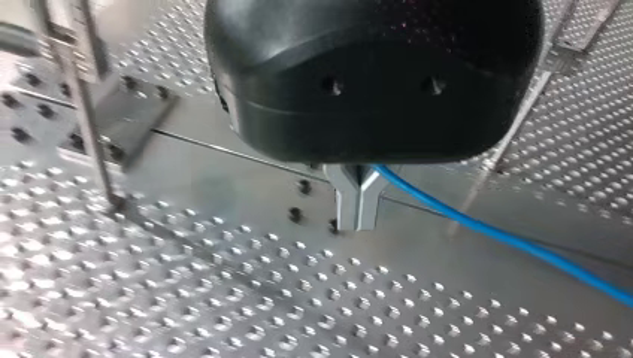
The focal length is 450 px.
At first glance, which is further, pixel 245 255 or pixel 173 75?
pixel 173 75

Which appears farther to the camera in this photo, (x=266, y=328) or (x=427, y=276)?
(x=427, y=276)

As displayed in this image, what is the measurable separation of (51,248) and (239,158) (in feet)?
0.472

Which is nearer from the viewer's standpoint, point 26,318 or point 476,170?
point 26,318

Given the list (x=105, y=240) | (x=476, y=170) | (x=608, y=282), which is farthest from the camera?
(x=476, y=170)

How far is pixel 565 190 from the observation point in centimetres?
41.2

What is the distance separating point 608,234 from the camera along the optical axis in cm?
38.2

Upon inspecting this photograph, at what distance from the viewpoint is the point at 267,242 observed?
1.033ft

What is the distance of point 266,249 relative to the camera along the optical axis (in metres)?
0.310

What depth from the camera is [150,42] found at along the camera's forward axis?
0.448 meters

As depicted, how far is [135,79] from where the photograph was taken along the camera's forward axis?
15.63 inches

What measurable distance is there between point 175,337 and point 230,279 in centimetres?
4.8

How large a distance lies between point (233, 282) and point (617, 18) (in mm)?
768

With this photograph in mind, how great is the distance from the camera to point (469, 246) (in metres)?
0.346

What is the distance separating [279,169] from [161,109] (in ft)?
0.372

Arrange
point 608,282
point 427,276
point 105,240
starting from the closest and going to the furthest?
point 105,240 < point 427,276 < point 608,282

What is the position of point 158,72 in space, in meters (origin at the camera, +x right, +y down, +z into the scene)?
(-0.149, -0.108, 0.419)

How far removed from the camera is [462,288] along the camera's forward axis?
318mm

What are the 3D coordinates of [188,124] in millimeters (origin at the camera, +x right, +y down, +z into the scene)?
(-110, -54, 379)

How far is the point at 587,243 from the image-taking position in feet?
1.217

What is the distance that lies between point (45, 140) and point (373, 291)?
0.265 meters

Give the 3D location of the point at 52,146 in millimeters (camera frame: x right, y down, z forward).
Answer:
(-197, -31, 336)

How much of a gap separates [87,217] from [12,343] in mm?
89
